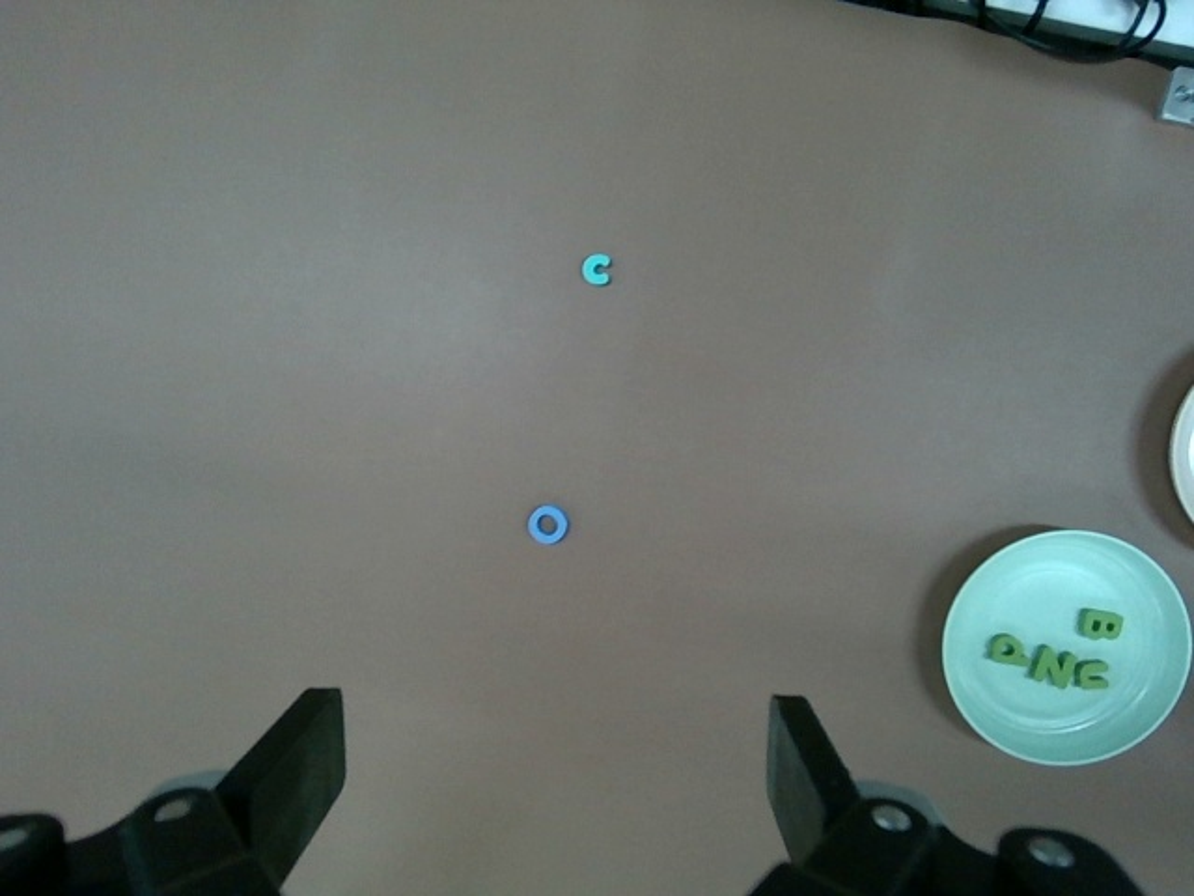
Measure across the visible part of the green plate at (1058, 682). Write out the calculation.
Physical size ≈ 19.5 cm
Opposite edges: (1067, 531), (1067, 764)
Size in pixels = 764 − 531 = 233 px
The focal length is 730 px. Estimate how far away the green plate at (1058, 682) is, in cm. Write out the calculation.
Depth = focal length × physical size / size in pixels = 730 × 19.5 / 233 = 61.1 cm
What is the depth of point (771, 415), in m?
0.613
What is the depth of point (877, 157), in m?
0.595
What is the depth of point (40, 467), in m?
0.652
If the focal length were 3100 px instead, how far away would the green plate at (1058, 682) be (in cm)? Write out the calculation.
Depth = focal length × physical size / size in pixels = 3100 × 19.5 / 233 = 259.4 cm
